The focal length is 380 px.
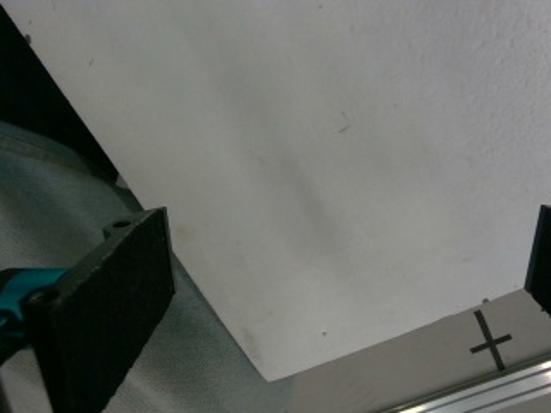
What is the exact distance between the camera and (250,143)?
15.7cm

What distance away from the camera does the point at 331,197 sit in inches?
6.26

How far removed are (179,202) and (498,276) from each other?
0.478 feet

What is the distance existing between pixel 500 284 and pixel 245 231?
11.8 cm

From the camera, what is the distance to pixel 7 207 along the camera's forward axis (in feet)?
0.726

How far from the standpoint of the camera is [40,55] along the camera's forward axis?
0.158 m

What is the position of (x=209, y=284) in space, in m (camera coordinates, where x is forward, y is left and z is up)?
(0.180, 0.031, -0.037)

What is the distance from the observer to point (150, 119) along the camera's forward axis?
0.524ft

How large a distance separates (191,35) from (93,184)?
14.0 centimetres

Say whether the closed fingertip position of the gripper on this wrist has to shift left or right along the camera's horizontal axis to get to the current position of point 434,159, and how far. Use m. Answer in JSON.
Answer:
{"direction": "right", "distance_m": 0.046}

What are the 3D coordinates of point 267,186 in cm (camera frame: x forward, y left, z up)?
(16.1, 0.3, 0.8)

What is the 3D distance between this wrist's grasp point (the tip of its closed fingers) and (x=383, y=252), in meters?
0.061

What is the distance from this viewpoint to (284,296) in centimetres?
17.6

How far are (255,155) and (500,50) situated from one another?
10.3cm

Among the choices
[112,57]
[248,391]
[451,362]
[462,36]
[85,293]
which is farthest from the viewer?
[451,362]

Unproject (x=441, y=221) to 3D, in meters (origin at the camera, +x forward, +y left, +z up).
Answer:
(0.155, -0.072, -0.006)

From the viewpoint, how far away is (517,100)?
137mm

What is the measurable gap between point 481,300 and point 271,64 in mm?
139

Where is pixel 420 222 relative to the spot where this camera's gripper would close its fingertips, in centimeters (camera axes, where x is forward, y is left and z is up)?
(4.6, -4.4, -0.1)

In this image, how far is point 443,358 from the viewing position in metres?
0.717

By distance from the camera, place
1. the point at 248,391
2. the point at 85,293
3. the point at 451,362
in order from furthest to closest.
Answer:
the point at 451,362
the point at 248,391
the point at 85,293

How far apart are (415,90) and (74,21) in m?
0.136

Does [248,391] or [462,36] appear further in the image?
[248,391]

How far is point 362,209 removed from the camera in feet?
0.520

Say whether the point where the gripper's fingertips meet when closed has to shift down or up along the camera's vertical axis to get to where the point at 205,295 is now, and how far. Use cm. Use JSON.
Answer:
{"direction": "down", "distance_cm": 3.5}

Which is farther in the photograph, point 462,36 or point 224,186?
point 224,186

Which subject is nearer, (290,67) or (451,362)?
(290,67)
